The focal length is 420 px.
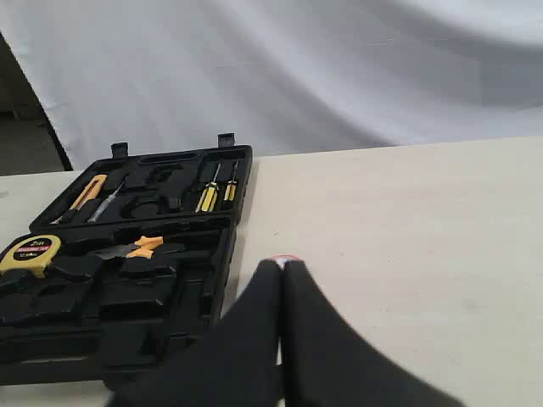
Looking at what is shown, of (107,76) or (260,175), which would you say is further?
(107,76)

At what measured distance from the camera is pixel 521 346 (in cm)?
32.8

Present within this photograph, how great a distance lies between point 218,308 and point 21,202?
459 mm

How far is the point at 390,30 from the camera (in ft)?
2.68

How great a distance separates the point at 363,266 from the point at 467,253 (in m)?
0.11

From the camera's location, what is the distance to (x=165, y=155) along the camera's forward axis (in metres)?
0.70

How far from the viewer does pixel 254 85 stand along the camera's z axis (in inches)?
38.26

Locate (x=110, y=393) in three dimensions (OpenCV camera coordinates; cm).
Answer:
(-12.8, 16.6, 33.7)

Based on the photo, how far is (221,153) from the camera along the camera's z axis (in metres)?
0.69

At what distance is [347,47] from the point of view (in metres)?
0.86

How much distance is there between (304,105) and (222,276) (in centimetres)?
63.8

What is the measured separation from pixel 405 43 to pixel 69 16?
73.6 cm

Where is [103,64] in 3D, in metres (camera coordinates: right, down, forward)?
(-0.397, -0.288, 1.002)

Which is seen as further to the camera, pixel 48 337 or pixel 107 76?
pixel 107 76

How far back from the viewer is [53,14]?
3.131 feet

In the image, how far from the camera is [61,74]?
1.03m

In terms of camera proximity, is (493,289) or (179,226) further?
(179,226)

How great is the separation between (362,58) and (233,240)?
55.2cm

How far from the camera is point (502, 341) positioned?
33.5 centimetres

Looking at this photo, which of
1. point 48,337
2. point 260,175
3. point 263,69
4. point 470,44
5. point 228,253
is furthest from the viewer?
point 263,69

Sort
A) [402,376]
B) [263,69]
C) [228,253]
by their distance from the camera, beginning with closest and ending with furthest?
[402,376]
[228,253]
[263,69]

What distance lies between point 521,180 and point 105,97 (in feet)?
2.99

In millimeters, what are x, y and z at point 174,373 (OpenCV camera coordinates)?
(-14, 27, 61)
